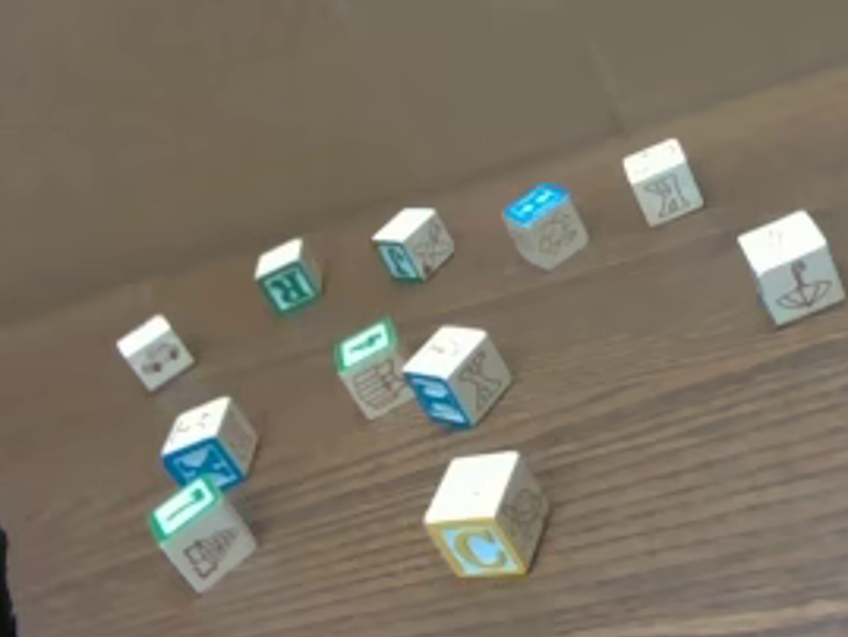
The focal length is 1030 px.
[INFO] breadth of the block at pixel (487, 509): 4.4 cm
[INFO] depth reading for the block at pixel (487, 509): 35.0 cm
